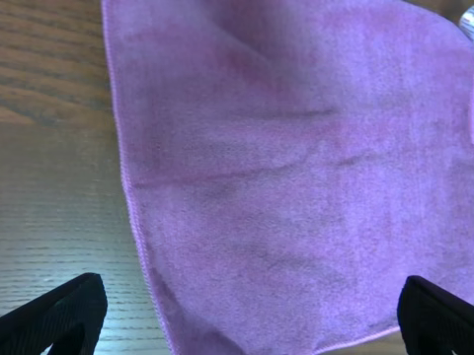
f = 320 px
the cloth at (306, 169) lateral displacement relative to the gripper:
right by 4.6 cm
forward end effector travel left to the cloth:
16.3 cm
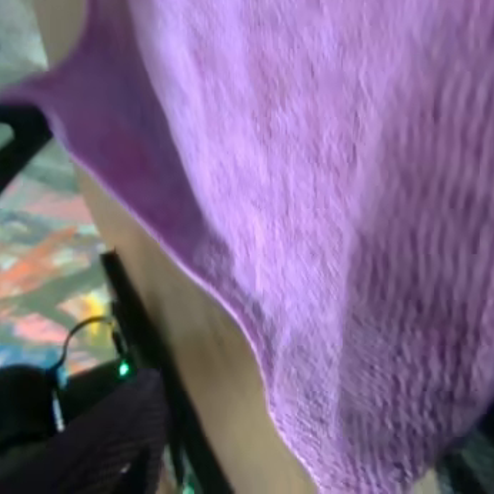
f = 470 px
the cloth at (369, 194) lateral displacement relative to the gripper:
right by 1.3 cm
